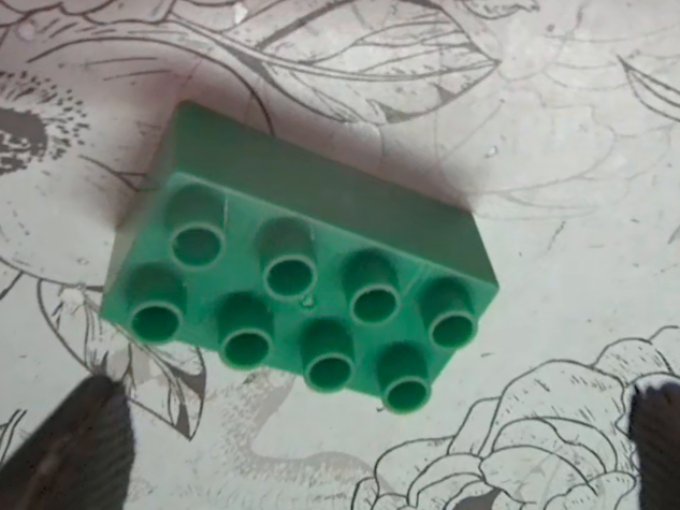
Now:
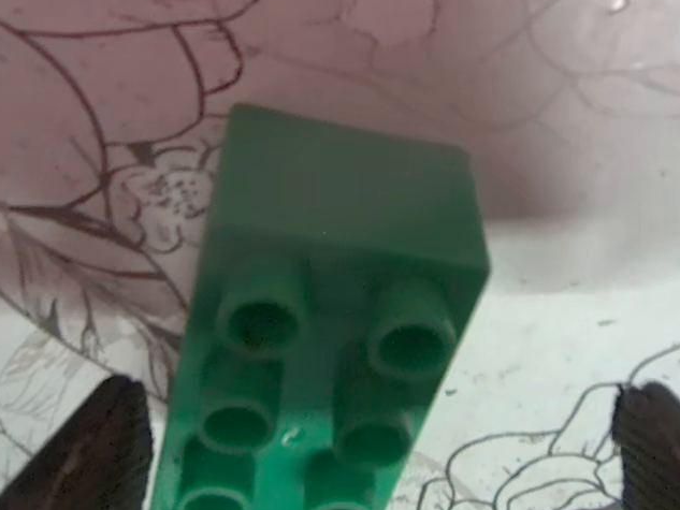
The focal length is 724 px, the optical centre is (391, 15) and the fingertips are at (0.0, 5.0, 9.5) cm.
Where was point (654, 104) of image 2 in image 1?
[514, 211]
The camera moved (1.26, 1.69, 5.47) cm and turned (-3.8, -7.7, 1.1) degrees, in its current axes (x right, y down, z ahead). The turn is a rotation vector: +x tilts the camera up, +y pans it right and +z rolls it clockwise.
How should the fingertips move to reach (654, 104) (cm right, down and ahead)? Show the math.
In image 1: (514, 211)
Lens distortion: small, but non-square pixels can throw off triangulation
Depth ≈ 9.4 cm
Right of the camera = (x - centre x) * depth / focal length = (654 - 391) * 9.4 / 724 = 3.4 cm
Down from the camera = (y - centre y) * depth / focal length = (104 - 15) * 9.4 / 724 = 1.2 cm
Offset = (right, down, depth) - fingertips = (3.4, 1.2, 9.4) - (0.0, 5.0, 9.5) = (3.4, -3.8, -0.1) cm
Would the fingertips close on that exact spot? no
